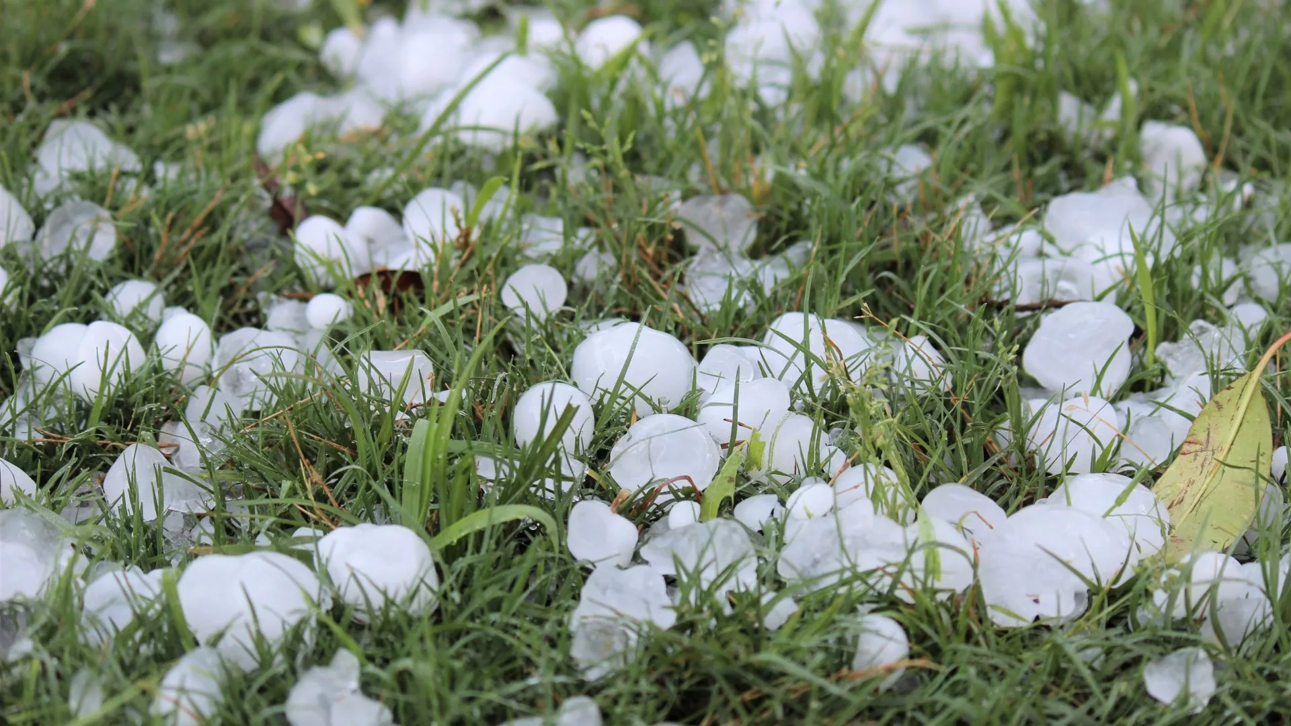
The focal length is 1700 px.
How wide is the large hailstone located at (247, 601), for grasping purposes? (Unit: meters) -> 0.027
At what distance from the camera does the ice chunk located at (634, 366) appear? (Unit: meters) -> 0.378
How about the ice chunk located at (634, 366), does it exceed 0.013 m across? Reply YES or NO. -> YES
